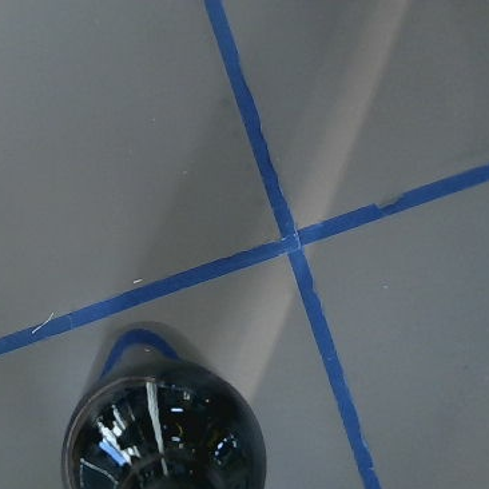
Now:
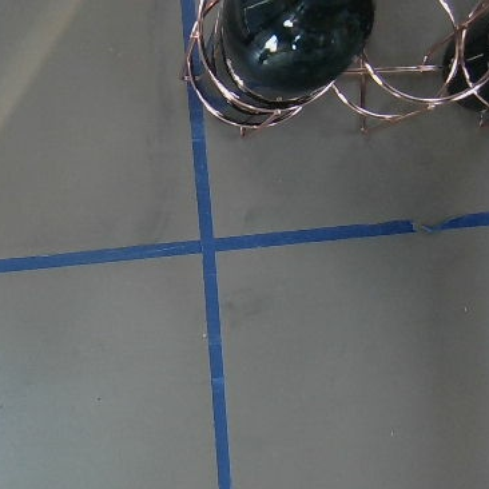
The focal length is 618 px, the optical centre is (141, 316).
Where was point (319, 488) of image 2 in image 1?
out of view
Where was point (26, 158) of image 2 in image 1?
[439, 53]
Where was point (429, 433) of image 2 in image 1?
out of view
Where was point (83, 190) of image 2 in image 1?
out of view
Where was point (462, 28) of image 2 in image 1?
out of view
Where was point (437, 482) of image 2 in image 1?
out of view
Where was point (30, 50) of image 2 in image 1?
out of view
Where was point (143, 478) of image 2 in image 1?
out of view
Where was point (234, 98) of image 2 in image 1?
out of view
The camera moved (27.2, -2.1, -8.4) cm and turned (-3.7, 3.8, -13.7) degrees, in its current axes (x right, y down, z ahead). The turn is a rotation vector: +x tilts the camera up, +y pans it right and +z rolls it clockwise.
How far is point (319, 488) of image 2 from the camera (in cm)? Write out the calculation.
In image 1: out of view, so can't triangulate
Depth by eye ~ 48.8 cm
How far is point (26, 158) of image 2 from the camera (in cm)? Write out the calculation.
In image 1: (439, 53)
Lens distortion: small
With the camera's turn undone = (439, 53) rotated by (3.7, -3.8, 13.7) degrees = (455, 88)
Parallax in x = 455 - 26 = 429 px
Pixels from centre = 455 - 141 = 314 px
Depth = (focal length * move right - pixels from centre * move ahead) / parallax = (618 * 27.2 - 314 * (-8.4)) / 429 = (16809.6 - (-2637.6)) / 429 = 19447.2 / 429 = 45.3 cm
